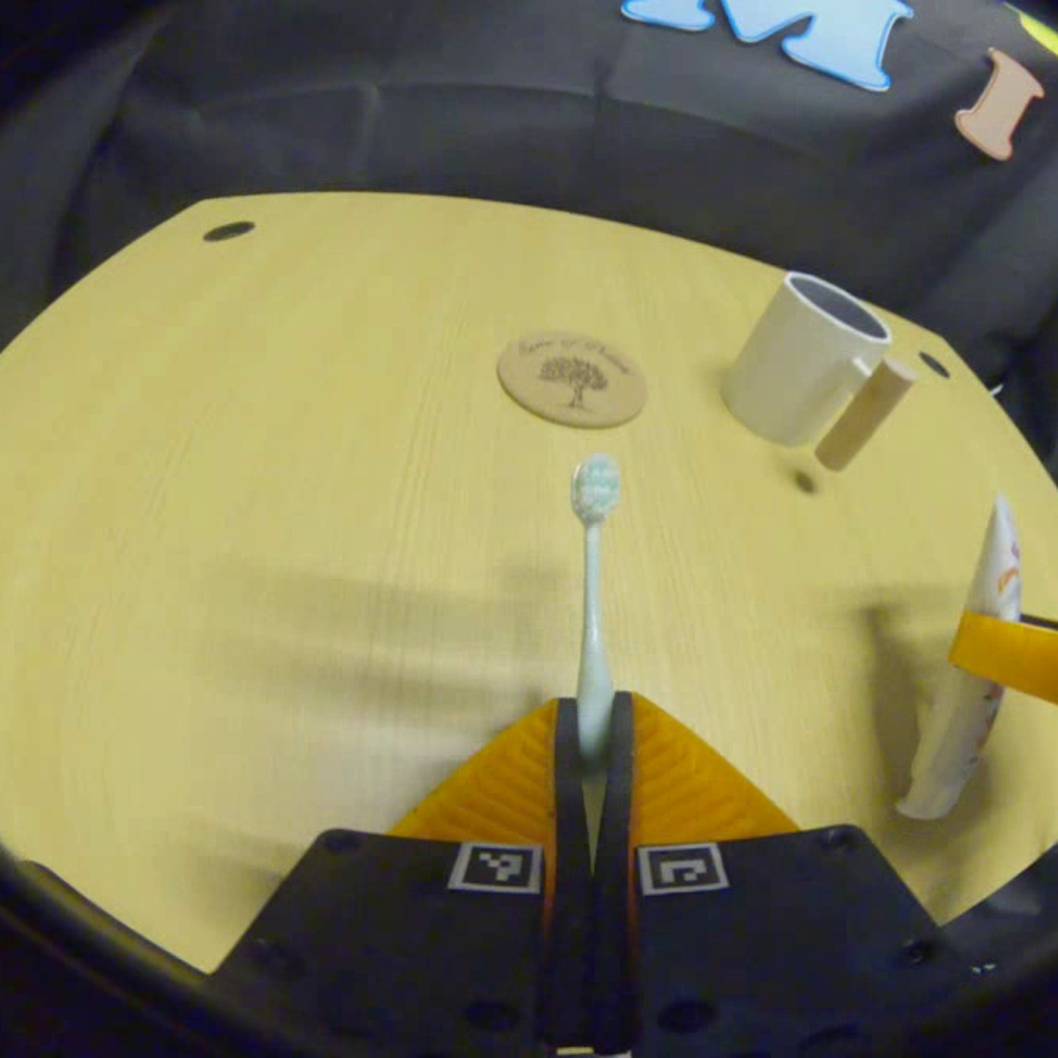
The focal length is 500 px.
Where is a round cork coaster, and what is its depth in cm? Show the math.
Position in the image: (574, 380)
Edge pixels: (499, 360), (645, 400)
Span in the image = sqrt((645 - 499)^2 + (400 - 360)^2) = 151 px
Real span: about 9.3 cm
Depth = focal length * real span / span in the image = 500 * 9.3 / 151 = 30.8 cm
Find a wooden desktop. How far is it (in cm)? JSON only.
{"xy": [216, 554], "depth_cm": 16.3}
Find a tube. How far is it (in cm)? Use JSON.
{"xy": [954, 737], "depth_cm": 14.4}
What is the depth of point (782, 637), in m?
0.218
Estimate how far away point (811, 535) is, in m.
0.269
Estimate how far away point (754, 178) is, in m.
0.568
